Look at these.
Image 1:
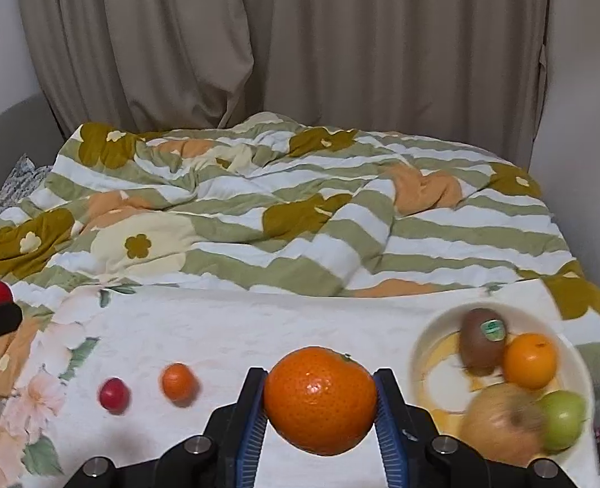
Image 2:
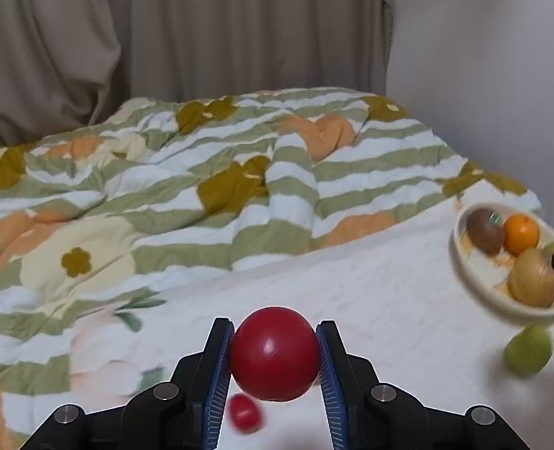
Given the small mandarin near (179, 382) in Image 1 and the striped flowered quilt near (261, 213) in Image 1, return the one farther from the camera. striped flowered quilt
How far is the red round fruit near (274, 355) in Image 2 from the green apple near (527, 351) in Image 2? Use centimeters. 29.7
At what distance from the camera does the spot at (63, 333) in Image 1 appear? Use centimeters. 36.0
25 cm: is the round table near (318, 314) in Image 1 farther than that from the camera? yes
